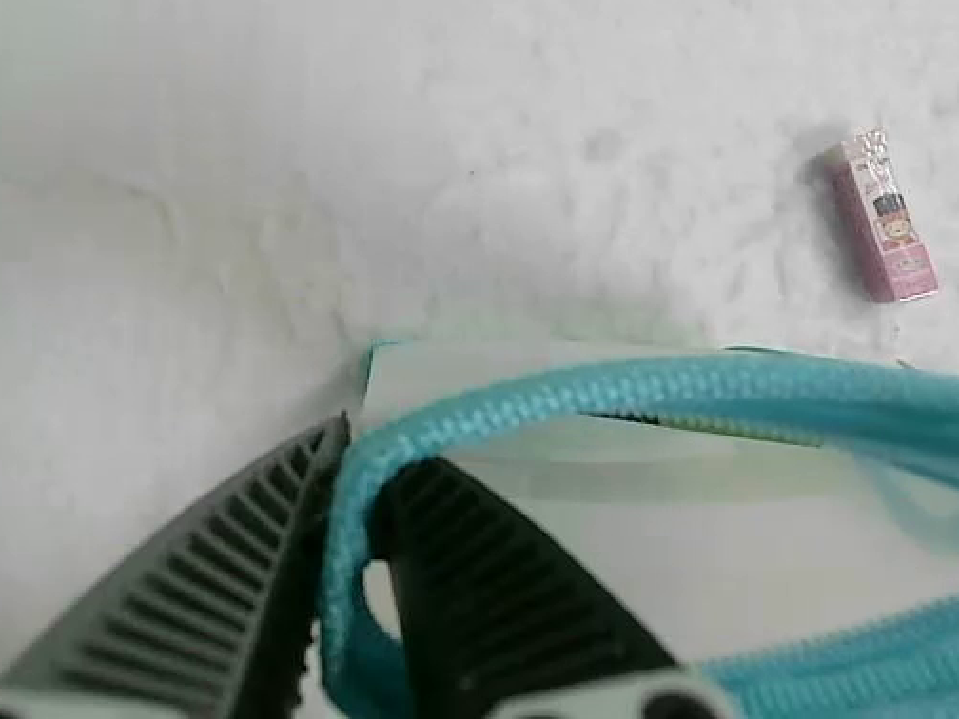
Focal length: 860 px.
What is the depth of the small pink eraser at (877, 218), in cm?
29.5
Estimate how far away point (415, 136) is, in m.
0.301
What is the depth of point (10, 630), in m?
0.281
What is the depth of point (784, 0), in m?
0.308
